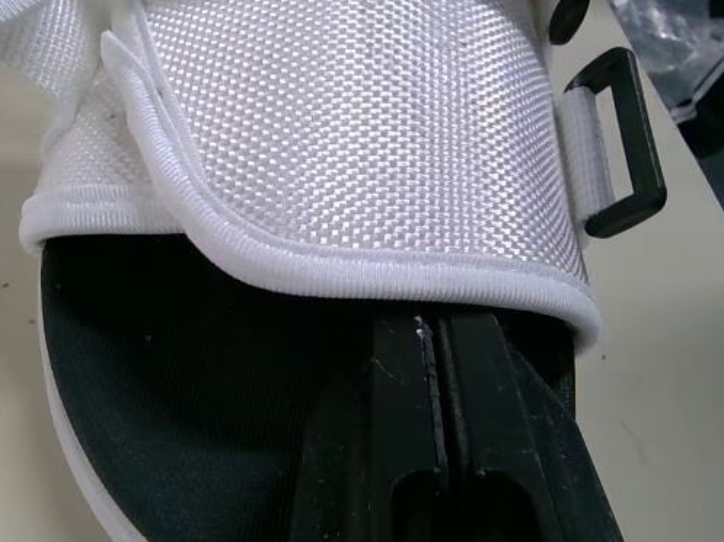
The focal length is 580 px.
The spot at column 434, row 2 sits 0.097 m from the camera.
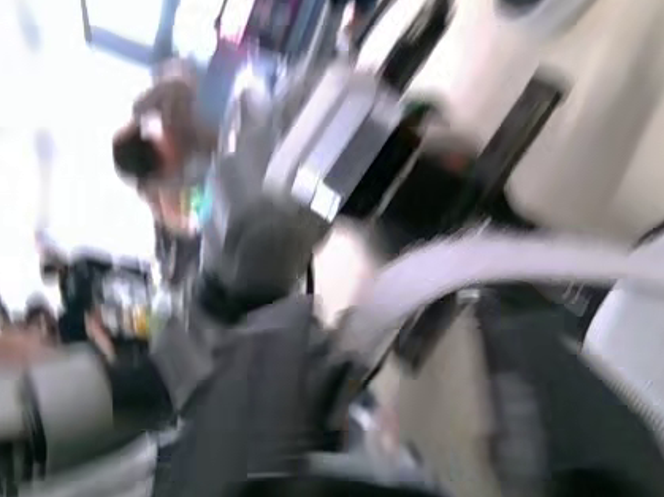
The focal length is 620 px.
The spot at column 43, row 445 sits 0.317 m from the camera.
